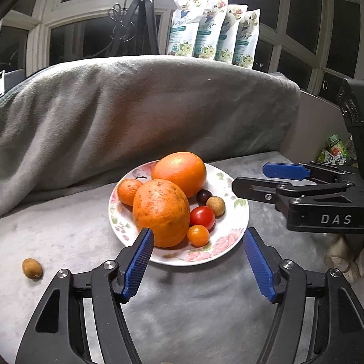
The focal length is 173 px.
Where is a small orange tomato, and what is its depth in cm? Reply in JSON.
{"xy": [198, 236], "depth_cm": 17.7}
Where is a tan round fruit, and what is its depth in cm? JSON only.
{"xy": [215, 206], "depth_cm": 21.9}
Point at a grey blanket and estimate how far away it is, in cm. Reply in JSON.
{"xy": [118, 112], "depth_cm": 19.8}
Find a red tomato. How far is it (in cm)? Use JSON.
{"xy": [202, 217], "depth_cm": 19.9}
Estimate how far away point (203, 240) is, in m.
0.178
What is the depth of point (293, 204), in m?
0.089
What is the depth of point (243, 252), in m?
0.199
